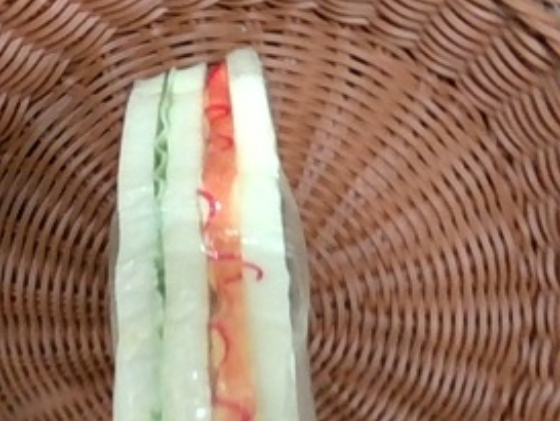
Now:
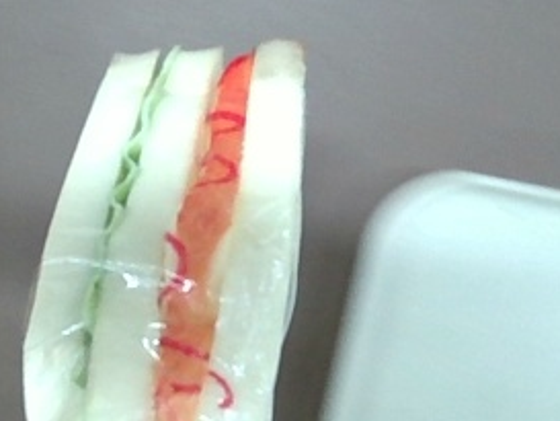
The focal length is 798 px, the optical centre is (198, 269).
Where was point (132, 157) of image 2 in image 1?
moved
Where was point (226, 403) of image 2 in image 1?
moved
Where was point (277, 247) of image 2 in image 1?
moved
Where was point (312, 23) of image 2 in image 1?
out of view
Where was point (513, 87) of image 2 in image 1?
out of view
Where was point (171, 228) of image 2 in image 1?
moved
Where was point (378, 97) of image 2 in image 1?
out of view
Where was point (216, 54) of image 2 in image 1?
moved
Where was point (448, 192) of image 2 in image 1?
out of view
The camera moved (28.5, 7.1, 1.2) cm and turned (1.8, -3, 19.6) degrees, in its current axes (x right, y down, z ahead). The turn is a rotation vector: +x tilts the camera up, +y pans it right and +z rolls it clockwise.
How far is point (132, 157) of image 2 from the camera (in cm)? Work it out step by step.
Match in image 1: it moved, so can't triangulate
Estimated depth ≈ 17.0 cm
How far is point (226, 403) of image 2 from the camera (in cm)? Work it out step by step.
Match in image 1: it moved, so can't triangulate
Estimated depth ≈ 14.8 cm
